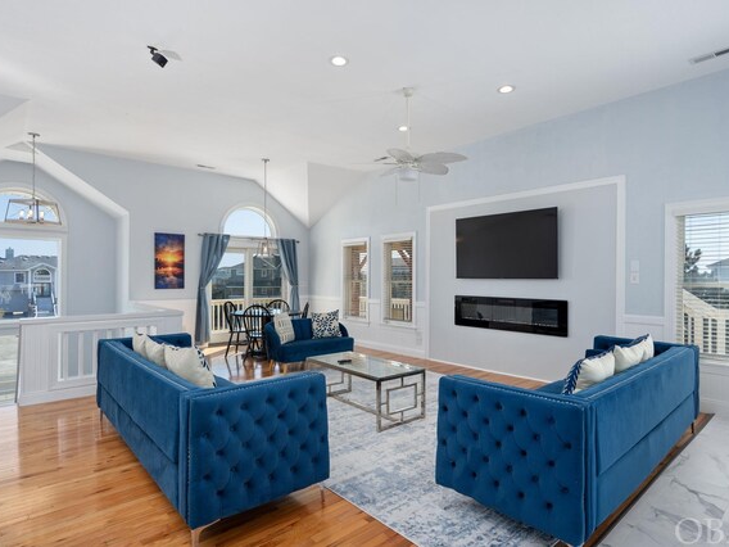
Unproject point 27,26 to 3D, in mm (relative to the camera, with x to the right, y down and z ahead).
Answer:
(-2498, -1833, 3292)

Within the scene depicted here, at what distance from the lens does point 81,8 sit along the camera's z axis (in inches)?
120

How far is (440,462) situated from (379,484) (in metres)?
0.51

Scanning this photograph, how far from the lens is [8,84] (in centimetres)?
435

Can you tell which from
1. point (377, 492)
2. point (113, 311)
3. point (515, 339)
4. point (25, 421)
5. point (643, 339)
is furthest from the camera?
point (113, 311)

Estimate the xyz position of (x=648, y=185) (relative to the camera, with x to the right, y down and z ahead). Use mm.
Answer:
(2989, -924, 4544)

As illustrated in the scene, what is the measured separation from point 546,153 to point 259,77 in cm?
348

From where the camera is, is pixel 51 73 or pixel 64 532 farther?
pixel 51 73

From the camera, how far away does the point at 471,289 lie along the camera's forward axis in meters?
6.18

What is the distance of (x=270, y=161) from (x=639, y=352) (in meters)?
6.00

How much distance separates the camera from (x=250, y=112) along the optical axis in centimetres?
503

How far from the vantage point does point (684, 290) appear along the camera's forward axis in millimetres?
4387

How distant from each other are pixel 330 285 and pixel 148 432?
6419 mm

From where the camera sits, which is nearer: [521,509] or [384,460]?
[521,509]

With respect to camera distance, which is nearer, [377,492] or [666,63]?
[377,492]

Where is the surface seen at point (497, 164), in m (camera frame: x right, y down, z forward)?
(1.80, -1.47, 5.90)

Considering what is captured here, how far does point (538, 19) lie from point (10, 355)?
326 inches

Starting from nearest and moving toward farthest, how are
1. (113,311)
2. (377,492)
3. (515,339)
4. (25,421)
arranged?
(377,492)
(25,421)
(515,339)
(113,311)

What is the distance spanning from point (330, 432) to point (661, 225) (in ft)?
12.8

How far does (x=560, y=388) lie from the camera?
3114 mm

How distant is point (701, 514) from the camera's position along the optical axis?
246cm

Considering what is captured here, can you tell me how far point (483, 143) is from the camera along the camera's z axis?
6080 mm

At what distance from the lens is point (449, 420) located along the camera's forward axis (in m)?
2.51
